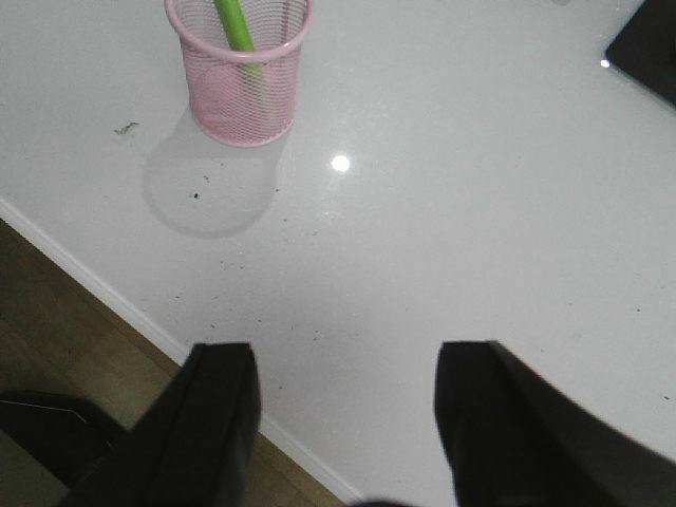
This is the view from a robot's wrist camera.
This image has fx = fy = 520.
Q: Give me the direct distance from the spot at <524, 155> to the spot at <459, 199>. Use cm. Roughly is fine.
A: Roughly 7 centimetres.
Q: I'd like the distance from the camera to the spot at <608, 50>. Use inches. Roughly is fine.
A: Close to 19 inches.
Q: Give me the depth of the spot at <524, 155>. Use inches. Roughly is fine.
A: 17 inches, roughly.
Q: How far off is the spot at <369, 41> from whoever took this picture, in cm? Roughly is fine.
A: The depth is 45 centimetres.
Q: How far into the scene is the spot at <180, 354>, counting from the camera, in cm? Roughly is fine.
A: Depth: 33 centimetres.
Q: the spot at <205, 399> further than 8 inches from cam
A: no
